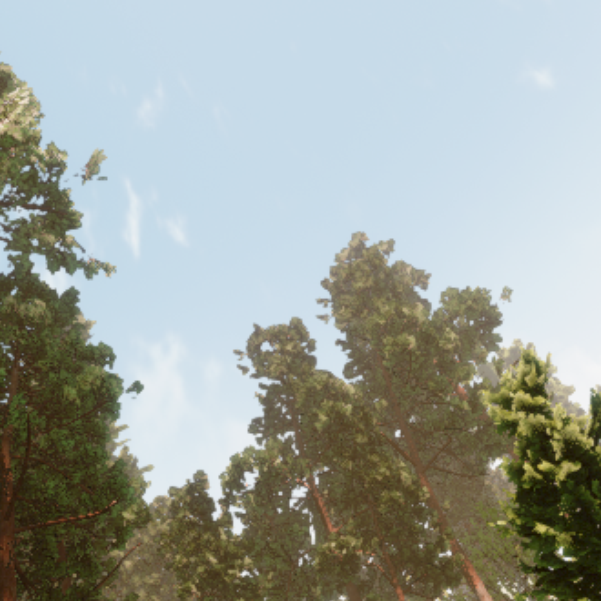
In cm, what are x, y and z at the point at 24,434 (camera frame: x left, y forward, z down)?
(1054, 2265, 529)

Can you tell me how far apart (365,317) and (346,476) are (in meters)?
17.0

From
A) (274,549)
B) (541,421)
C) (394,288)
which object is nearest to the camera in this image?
(541,421)

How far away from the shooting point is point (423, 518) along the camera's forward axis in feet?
116

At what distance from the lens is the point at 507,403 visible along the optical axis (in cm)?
1694

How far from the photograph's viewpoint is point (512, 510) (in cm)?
1531

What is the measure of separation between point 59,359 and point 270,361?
70.9ft

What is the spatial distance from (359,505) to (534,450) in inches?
1024

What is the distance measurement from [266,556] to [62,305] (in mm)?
19121

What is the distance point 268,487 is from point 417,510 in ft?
34.0

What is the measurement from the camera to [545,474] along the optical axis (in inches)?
562

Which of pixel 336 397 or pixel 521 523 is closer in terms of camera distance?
pixel 521 523

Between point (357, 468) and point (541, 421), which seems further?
point (357, 468)

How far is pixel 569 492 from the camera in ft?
45.7

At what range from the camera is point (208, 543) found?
110ft

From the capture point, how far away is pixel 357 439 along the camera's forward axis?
3869 centimetres

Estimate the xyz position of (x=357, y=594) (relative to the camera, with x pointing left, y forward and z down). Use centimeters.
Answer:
(-359, 3400, 1839)

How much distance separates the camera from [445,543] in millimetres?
33351

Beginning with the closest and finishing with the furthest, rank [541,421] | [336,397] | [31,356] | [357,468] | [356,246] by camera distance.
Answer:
1. [541,421]
2. [31,356]
3. [357,468]
4. [336,397]
5. [356,246]

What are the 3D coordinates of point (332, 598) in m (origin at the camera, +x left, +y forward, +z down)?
(-2.26, 38.45, 21.01)

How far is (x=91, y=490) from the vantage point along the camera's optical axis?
82.6 ft

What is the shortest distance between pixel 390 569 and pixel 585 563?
74.5 feet

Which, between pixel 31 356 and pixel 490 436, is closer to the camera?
pixel 31 356
